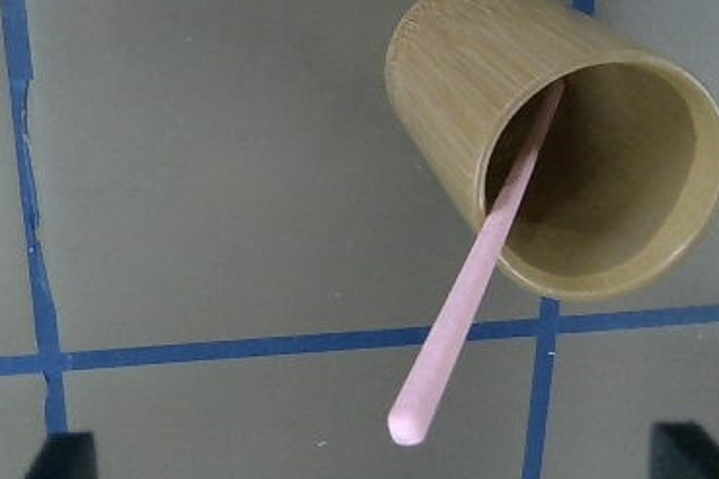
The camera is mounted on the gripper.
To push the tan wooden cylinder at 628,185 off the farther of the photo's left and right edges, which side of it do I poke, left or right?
right
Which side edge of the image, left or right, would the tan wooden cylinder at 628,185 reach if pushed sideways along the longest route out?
left
